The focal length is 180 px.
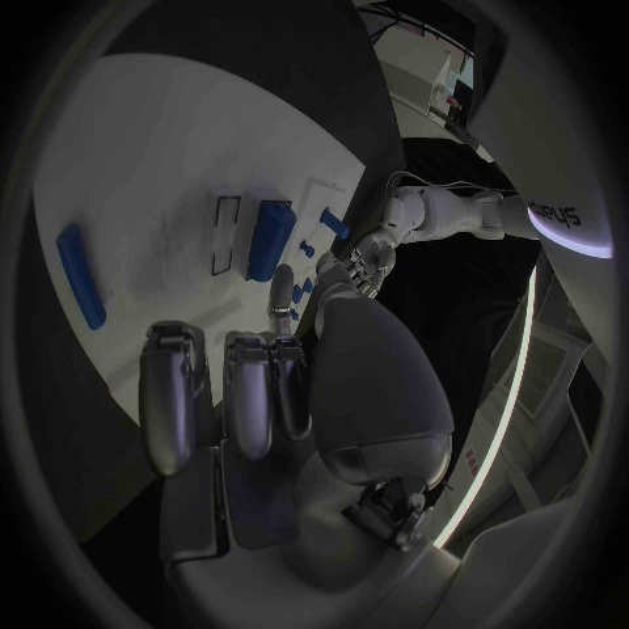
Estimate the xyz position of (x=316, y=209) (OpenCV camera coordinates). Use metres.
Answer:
(0.009, -0.123, 0.240)

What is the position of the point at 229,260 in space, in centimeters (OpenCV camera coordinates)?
(-7.6, -4.1, 15.4)

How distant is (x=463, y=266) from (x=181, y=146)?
135.6cm

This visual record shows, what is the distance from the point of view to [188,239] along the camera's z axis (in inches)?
4.18

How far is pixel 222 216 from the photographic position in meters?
0.120

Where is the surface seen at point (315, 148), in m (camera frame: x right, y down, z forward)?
(0.006, -0.146, 0.162)

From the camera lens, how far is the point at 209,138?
78mm

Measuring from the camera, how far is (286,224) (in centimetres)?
14.2

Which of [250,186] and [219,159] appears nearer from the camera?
[219,159]

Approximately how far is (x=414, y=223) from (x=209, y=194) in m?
0.419

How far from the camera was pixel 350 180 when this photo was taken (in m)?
0.274

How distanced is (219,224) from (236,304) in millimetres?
96

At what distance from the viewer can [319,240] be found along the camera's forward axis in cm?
30.9

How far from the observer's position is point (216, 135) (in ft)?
0.264

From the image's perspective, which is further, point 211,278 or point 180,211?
point 211,278

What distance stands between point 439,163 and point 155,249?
1564 millimetres

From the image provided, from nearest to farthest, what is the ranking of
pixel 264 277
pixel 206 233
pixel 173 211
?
pixel 173 211
pixel 206 233
pixel 264 277

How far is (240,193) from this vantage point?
0.123 metres

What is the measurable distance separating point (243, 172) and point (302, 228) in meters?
0.130

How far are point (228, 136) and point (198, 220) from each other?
2.03 inches

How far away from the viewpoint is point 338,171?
0.750 feet

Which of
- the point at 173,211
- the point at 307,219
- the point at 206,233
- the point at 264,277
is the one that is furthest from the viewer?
the point at 307,219

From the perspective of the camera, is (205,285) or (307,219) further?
(307,219)
